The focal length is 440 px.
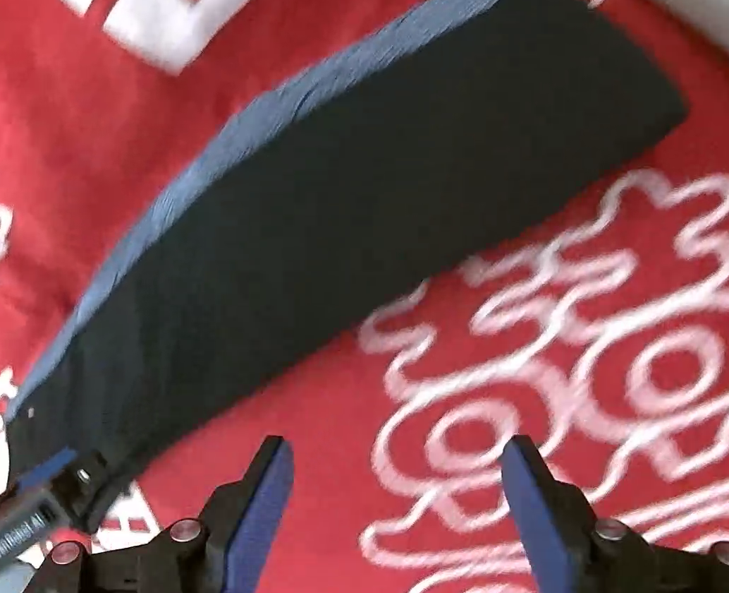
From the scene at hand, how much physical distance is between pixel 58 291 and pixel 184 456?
28.7 cm

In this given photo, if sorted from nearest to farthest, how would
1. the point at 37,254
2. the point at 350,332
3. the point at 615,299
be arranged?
the point at 615,299
the point at 350,332
the point at 37,254

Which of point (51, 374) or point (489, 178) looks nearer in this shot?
point (489, 178)

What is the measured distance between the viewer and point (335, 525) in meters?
0.180

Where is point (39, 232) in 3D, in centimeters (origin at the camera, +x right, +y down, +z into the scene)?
(-30.4, -6.6, 31.9)

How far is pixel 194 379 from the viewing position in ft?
0.815

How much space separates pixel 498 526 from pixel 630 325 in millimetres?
93

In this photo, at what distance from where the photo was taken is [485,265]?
176mm

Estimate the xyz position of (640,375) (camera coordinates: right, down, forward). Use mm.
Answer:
(102, 28, 136)

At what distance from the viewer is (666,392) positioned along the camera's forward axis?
0.426 feet

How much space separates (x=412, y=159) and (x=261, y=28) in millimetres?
163

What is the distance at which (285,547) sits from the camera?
0.189 metres

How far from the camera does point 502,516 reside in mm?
147

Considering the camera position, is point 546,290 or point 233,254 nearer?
point 546,290

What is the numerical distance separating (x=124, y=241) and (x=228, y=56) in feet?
0.562

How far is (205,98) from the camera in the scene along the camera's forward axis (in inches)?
11.11

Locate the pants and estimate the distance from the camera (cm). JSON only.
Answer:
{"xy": [351, 192], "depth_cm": 21.5}

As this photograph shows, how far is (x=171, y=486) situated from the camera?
9.84 inches
